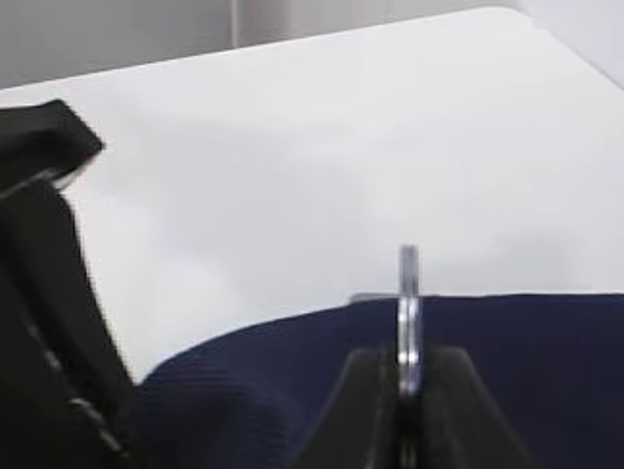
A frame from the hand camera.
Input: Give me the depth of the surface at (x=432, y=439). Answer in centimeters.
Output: 9.3
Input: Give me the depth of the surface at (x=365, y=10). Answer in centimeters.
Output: 105.2
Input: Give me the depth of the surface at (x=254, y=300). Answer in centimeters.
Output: 51.1
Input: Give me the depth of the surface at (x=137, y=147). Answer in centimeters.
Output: 62.3
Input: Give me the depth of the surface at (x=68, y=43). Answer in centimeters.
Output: 125.0
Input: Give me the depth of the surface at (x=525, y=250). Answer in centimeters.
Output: 54.6
